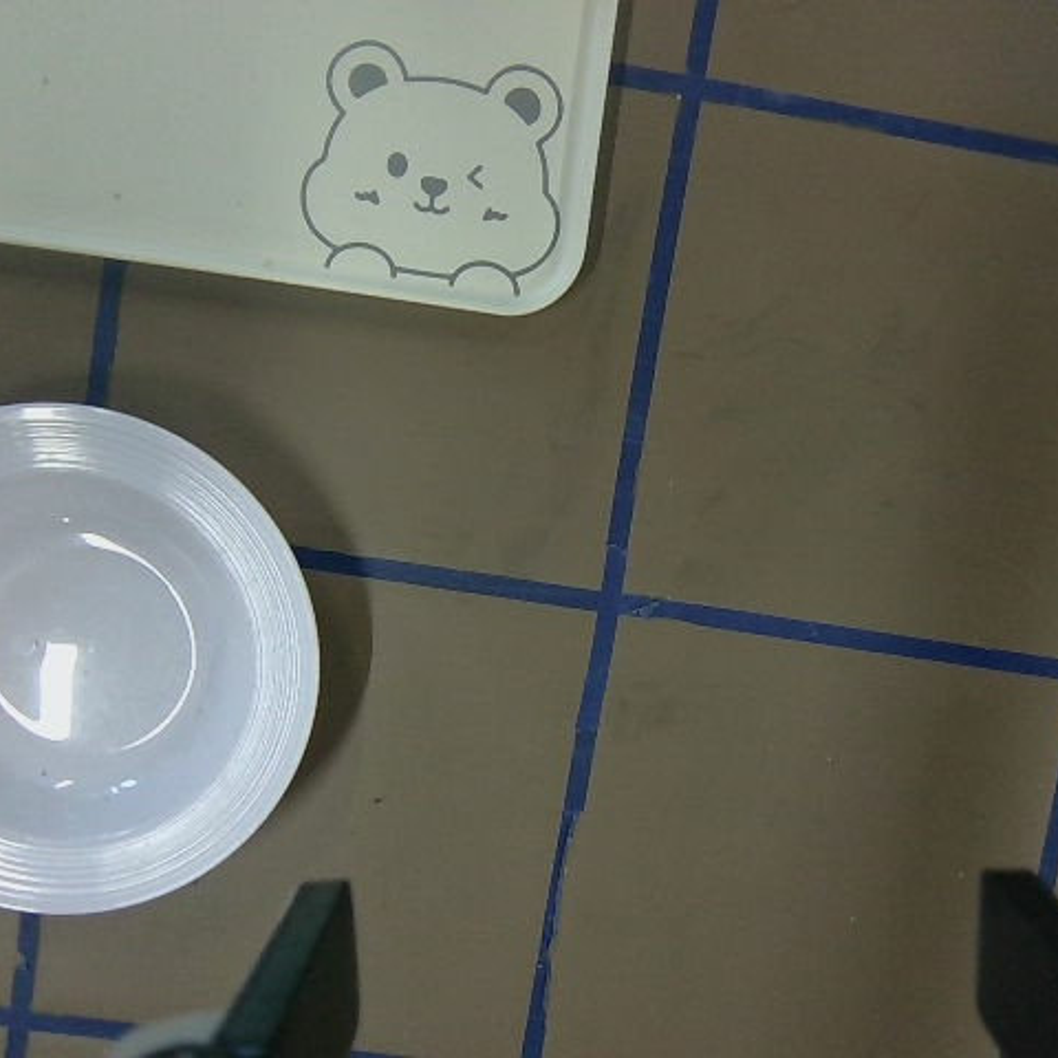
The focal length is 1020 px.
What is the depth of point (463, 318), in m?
0.469
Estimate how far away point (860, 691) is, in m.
0.496
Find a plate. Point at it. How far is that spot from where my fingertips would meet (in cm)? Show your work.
Where the fingertips would meet: at (662, 905), depth ≈ 16.0 cm
Plate: at (98, 651), depth ≈ 46.8 cm
Forward = object depth − fingertip depth = 46.8 − 16.0 = 30.8 cm
Right of the fingertips ≈ -23.8 cm
Down from the fingertips ≈ -0.1 cm
Straight-line distance = √(forward² + right² + down²) = √(30.8² + (-23.8)² + (-0.1)²) = 38.9 cm
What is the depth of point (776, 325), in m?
0.479
